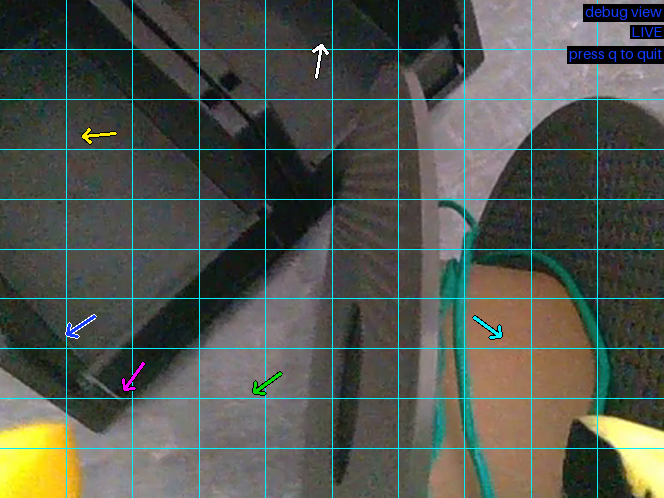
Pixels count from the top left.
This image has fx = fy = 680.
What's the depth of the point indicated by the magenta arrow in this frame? 267 millimeters
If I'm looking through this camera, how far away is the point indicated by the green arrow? 306 millimeters
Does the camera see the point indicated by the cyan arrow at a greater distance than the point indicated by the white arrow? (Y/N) N
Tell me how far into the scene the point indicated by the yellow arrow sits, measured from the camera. 317 millimeters
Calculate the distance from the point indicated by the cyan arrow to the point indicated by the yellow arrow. 224 millimeters
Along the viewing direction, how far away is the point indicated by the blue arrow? 297 millimeters
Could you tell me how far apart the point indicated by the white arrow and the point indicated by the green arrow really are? 177 millimeters
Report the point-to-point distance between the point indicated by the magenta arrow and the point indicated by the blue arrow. 49 millimeters
